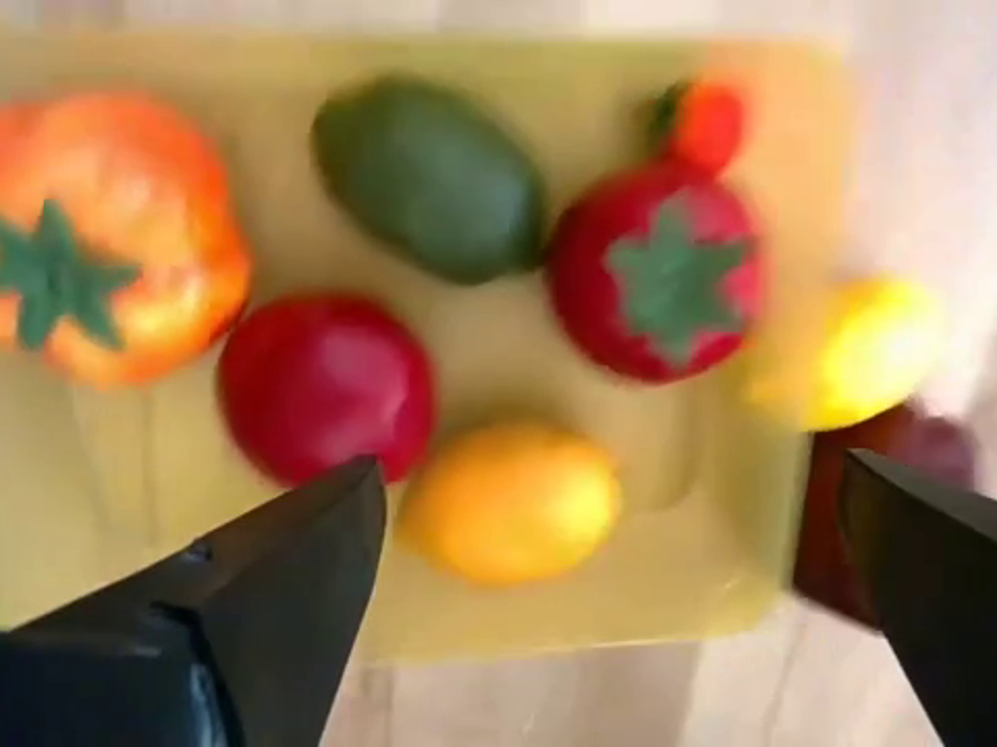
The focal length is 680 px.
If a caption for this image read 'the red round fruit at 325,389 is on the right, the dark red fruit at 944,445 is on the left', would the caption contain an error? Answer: yes
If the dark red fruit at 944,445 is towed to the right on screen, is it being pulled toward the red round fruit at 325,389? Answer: no
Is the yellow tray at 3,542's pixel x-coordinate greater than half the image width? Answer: no
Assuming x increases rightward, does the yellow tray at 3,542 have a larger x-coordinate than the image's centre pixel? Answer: no
